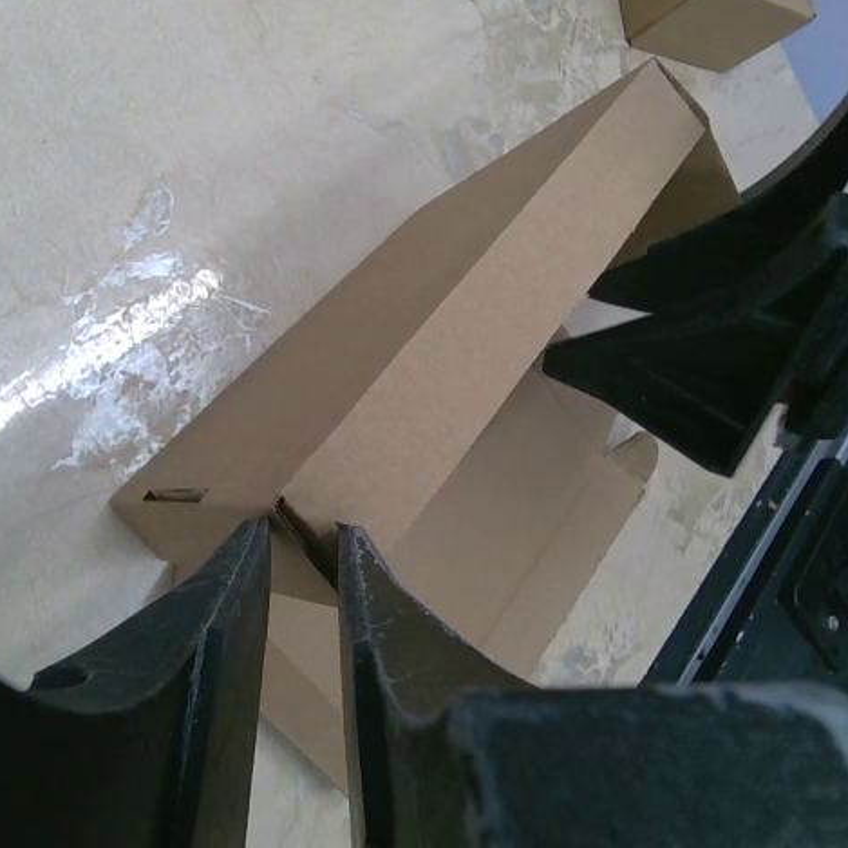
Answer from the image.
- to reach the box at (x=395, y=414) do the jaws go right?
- yep
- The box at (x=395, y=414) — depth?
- approximately 158 mm
